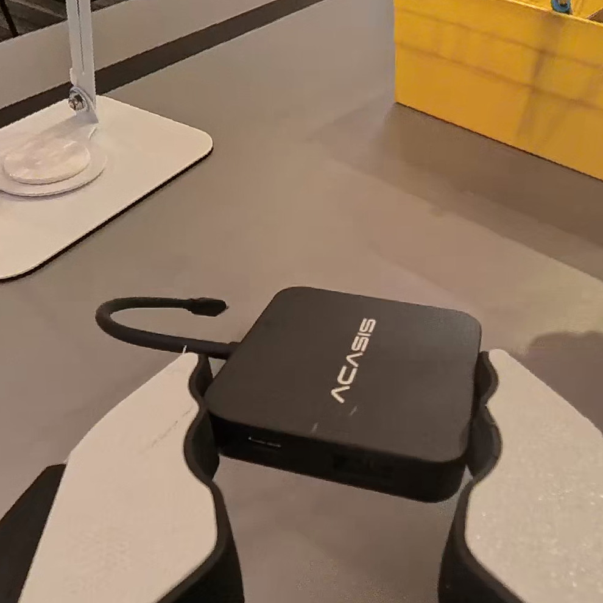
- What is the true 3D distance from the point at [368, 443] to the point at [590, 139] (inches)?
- 16.1 inches
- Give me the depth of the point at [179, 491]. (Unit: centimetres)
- 7.9 centimetres
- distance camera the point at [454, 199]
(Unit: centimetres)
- 40.0 centimetres
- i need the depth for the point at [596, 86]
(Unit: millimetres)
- 383 millimetres
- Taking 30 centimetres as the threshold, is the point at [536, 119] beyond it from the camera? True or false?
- true
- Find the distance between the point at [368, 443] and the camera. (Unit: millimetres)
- 97 millimetres
